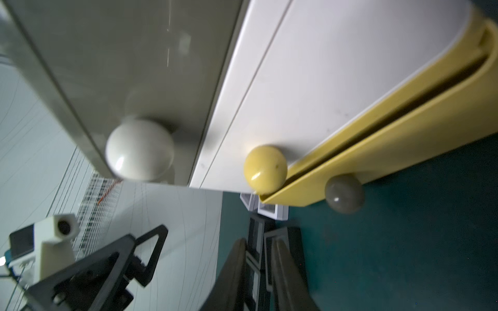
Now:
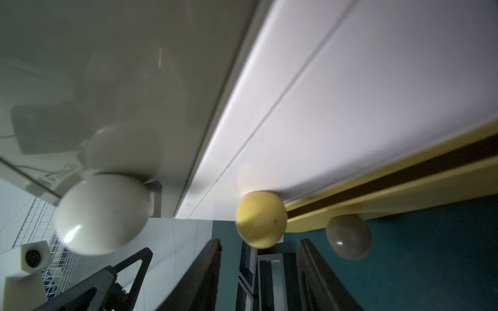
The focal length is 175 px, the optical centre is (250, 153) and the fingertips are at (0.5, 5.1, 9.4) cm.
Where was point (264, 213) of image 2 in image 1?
[267, 160]
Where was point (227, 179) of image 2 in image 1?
[236, 131]
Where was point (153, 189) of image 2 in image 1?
[174, 141]
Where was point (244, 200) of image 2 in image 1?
[250, 154]
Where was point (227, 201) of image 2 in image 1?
[235, 162]
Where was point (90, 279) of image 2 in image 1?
[113, 244]
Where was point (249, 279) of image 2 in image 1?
[256, 256]
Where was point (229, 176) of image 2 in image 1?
[238, 126]
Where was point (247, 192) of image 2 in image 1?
[252, 148]
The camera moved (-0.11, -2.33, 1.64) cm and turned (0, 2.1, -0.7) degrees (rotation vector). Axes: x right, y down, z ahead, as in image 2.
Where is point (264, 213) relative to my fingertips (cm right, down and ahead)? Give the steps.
Same point in image 1: (267, 160)
Lens distortion: small
With the camera's turn undone = (267, 160) rotated by (0, -2.1, 0.7) degrees = (260, 160)
Shift in y = 160 - 213 = -53 px
Pixels from centre = 160 - 153 = 7 px
Depth = (focal length * move down - pixels from centre * move ahead) / shift = (175 * (-2.33) - 7 * 1.64) / (-53) = (-407.75 - 11.48) / (-53) = -419.23 / (-53) = 7.9 cm
Right of the camera: about 0.6 cm
Down from the camera: about 2.5 cm
Offset = (right, down, depth) - fingertips = (0.6, 2.5, 7.9) - (0.5, 5.1, 9.4) = (0.1, -2.6, -1.5) cm
Between the fingers? no
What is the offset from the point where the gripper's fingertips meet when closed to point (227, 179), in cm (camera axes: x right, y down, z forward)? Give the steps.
Same point in image 1: (236, 131)
Lens distortion: small
With the camera's turn undone = (236, 131) rotated by (0, -2.1, 0.7) degrees = (230, 131)
Shift in y = 131 - 179 = -48 px
Pixels from centre = 131 - 153 = -22 px
Depth = (focal length * move down - pixels from centre * move ahead) / shift = (175 * (-2.33) - (-22) * 1.64) / (-48) = (-407.75 - (-36.08)) / (-48) = -371.67 / (-48) = 7.7 cm
Right of the camera = (x - centre x) * depth / focal length = (227 - 250) * 7.7 / 175 = -1.0 cm
Down from the camera = (y - centre y) * depth / focal length = (179 - 153) * 7.7 / 175 = 1.1 cm
Offset = (right, down, depth) - fingertips = (-1.0, 1.1, 7.7) - (0.5, 5.1, 9.4) = (-1.5, -4.0, -1.7) cm
Between the fingers? no
